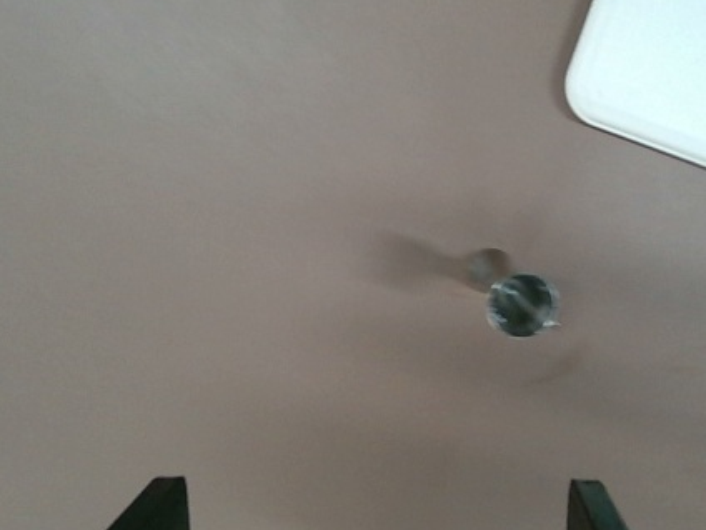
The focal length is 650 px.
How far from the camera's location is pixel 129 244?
0.54 metres

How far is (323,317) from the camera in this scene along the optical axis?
0.56 meters

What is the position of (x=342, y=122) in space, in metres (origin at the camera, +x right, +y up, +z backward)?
(-0.008, 0.114, -0.523)

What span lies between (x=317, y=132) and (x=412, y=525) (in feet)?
1.21

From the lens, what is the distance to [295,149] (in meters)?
0.53

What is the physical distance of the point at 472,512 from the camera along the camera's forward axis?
59.6cm

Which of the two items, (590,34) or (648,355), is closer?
(590,34)

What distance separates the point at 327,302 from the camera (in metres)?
0.55

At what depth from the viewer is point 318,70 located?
1.689ft

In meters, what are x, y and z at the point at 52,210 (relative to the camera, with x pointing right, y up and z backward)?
(-0.236, 0.043, -0.536)

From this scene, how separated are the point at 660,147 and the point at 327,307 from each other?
1.030 feet

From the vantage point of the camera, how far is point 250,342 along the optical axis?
1.836 feet

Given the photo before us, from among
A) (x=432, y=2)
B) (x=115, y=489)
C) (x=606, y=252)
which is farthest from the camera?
(x=115, y=489)

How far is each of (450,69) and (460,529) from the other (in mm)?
417

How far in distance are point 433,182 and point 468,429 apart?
22.6 cm

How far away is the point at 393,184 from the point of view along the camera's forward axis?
0.53 metres

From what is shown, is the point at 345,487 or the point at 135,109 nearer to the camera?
the point at 135,109

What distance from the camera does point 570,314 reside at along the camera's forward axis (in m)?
0.56

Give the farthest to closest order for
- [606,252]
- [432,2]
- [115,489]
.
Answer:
[115,489] > [606,252] > [432,2]

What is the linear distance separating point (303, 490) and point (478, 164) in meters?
0.33

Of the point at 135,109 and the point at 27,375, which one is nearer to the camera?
the point at 135,109

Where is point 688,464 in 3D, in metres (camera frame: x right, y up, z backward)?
(0.324, -0.192, -0.589)

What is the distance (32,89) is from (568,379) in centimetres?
50.2
